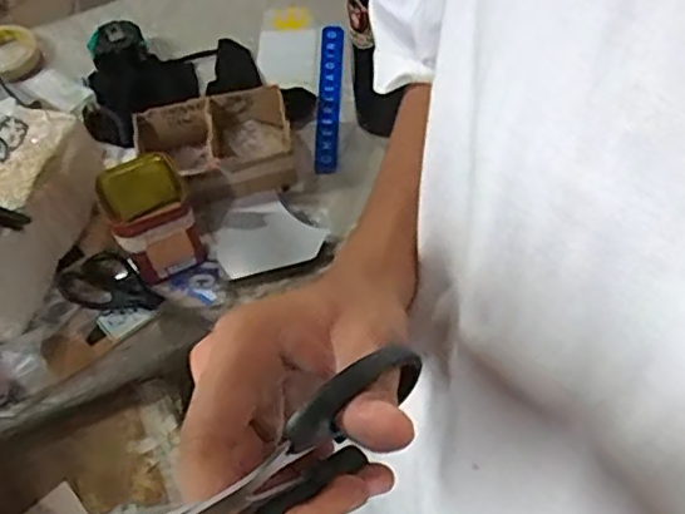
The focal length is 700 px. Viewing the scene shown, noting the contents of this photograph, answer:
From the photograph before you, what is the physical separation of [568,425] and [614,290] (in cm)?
5.9

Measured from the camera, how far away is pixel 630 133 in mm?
212

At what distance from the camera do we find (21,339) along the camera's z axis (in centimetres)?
69.0

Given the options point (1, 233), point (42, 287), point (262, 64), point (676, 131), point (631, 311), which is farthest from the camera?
point (262, 64)

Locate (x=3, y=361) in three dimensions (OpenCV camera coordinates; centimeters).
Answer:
(-32.8, 10.1, 67.5)

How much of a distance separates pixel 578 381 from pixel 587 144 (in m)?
0.09

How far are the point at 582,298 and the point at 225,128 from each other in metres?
0.66

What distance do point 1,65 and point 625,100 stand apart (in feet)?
3.14

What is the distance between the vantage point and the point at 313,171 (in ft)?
2.70

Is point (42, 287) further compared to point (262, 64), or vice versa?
point (262, 64)

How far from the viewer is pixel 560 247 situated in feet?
0.80

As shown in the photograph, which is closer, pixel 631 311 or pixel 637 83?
pixel 637 83

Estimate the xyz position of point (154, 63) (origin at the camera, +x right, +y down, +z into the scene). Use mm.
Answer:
(-250, -259, 932)

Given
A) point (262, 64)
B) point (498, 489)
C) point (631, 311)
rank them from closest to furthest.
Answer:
point (631, 311)
point (498, 489)
point (262, 64)

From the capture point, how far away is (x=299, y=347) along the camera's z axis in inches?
10.02

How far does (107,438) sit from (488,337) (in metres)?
0.52

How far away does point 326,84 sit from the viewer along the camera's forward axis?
91.2cm

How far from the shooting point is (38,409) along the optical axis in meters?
0.68

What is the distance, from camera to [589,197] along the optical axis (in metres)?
0.23

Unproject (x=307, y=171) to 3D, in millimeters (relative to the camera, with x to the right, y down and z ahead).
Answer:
(-41, -101, 824)

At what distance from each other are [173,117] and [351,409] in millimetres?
674

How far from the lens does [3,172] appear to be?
2.291 feet

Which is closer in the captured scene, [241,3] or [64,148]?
[64,148]
